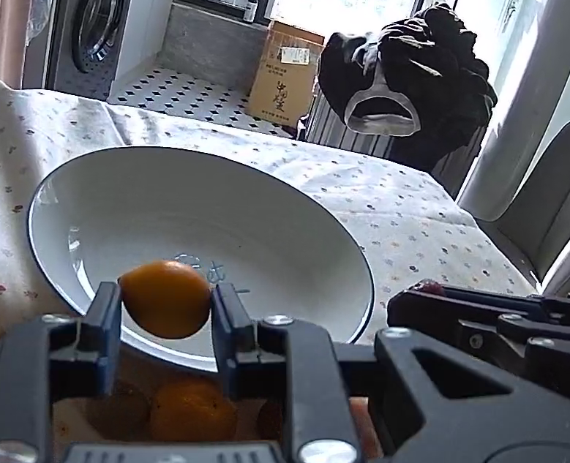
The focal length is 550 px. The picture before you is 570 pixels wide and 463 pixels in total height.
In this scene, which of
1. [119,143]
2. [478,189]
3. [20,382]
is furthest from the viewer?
[478,189]

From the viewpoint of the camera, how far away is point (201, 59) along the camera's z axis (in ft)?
9.000

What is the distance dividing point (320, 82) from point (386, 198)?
0.817 meters

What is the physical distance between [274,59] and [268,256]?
2208 mm

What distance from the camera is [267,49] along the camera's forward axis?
242.5cm

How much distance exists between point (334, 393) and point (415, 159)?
1.262 m

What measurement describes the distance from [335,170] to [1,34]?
98.1 centimetres

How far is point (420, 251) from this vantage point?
45.6 centimetres

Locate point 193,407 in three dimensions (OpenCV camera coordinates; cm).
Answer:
(-3.5, 7.4, 21.7)

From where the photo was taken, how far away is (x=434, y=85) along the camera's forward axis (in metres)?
1.186

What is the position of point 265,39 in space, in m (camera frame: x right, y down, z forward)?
(-0.075, -0.954, 2.605)

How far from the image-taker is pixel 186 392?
0.221 metres

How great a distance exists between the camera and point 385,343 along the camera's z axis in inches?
3.82

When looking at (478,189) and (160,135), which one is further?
(478,189)

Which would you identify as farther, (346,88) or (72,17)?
(72,17)

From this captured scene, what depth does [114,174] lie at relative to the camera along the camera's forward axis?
34.7 cm

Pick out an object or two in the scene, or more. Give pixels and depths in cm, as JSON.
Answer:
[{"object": "kumquat", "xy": [165, 298], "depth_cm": 14.2}]

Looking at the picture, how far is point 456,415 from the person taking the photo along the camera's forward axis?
0.237ft
